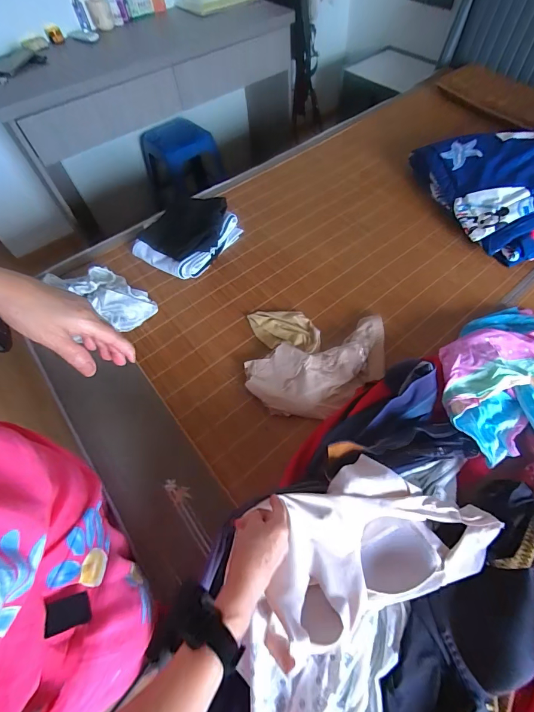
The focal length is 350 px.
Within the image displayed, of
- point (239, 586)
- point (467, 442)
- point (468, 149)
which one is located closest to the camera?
point (239, 586)

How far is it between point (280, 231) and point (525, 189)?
681mm

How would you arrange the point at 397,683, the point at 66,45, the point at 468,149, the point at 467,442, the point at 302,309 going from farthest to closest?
the point at 66,45
the point at 468,149
the point at 302,309
the point at 467,442
the point at 397,683

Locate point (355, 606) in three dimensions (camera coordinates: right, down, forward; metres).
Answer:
(0.121, 0.334, 0.496)

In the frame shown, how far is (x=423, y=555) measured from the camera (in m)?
0.52

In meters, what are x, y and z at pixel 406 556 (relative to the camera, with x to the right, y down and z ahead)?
(0.204, 0.286, 0.523)

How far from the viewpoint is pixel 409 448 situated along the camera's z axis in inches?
25.00

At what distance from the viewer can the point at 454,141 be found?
3.379ft

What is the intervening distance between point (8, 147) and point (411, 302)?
6.926ft

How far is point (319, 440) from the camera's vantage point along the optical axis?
682 millimetres

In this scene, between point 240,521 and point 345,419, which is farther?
point 345,419

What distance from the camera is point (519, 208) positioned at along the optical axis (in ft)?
2.92

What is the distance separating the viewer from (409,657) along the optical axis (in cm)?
48.6

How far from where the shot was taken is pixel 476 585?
0.51 meters

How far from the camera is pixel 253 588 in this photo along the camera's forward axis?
1.285 feet

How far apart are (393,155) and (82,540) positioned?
1388 millimetres

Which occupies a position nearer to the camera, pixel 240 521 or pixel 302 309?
pixel 240 521

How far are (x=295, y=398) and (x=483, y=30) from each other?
71.34 inches

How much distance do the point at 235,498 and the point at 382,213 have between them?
3.024 feet

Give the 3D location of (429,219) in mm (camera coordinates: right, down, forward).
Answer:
(500, -419, 1030)

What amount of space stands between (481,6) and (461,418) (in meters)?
1.75

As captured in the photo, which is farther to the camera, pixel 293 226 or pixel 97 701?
pixel 293 226

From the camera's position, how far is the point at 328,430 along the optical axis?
69.0cm
